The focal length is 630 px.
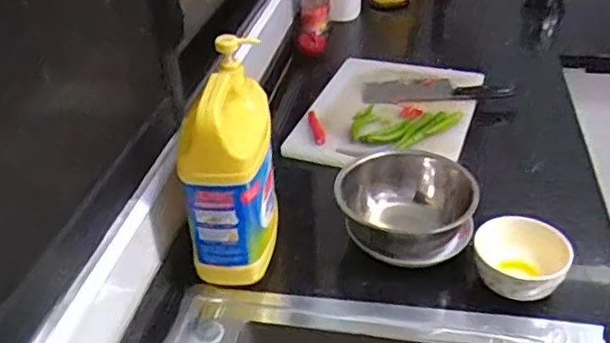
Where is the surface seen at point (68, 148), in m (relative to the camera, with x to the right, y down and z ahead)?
(-0.332, -0.033, 0.886)

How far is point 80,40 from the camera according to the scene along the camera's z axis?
0.950 m

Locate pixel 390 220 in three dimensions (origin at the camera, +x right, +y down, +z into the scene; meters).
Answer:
(0.129, 0.074, 0.948)

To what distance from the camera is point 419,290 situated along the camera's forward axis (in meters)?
1.009

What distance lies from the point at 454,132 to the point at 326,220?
31.4 cm

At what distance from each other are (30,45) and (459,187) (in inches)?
28.01

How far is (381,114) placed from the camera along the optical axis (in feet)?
3.907

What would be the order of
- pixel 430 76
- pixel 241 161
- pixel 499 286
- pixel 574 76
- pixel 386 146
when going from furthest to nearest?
pixel 574 76 → pixel 430 76 → pixel 386 146 → pixel 499 286 → pixel 241 161

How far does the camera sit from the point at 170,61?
0.866m

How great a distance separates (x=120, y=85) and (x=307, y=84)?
22.77 inches

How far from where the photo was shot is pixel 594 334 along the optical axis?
29.92 inches

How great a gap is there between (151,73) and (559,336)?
64.5 cm

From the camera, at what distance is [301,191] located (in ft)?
4.035

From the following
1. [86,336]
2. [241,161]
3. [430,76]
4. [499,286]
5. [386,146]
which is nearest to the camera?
[241,161]

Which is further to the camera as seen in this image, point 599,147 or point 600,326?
point 599,147

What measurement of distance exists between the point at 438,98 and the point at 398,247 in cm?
45.2

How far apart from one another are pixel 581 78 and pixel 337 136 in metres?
0.693

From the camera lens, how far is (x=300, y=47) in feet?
4.724

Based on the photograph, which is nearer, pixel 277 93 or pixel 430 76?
pixel 430 76

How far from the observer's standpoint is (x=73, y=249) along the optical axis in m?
0.714

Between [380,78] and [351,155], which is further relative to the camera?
[380,78]

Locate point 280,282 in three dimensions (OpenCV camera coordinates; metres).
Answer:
(-0.034, 0.150, 0.850)

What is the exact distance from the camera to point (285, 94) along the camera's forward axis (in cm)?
147.0
